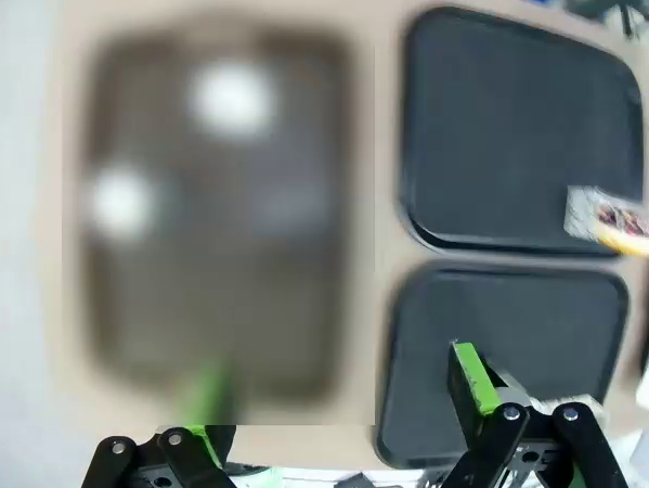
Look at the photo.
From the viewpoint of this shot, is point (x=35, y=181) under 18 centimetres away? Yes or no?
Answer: No
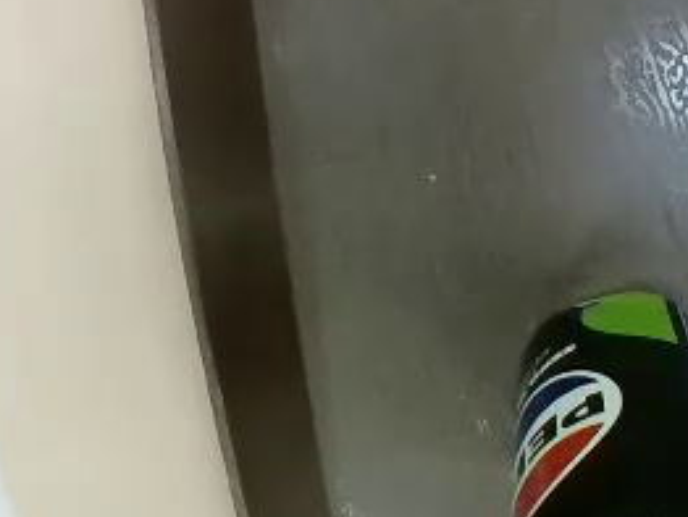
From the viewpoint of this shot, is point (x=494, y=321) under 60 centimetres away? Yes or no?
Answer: Yes
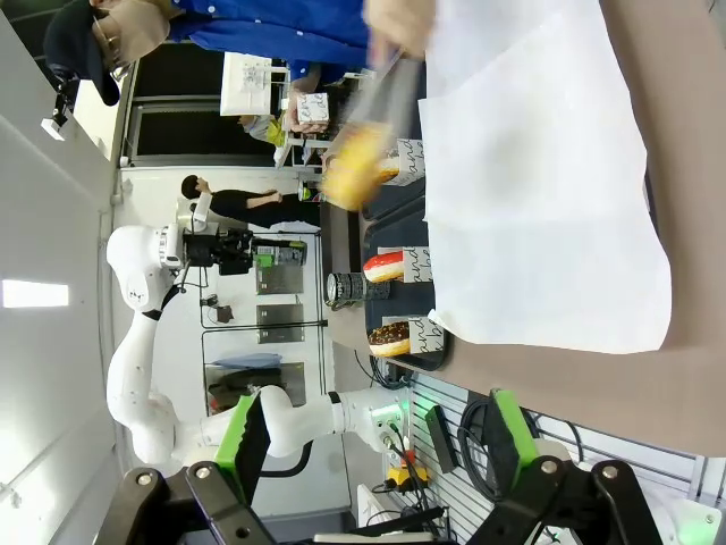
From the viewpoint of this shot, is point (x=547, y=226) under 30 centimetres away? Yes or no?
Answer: No
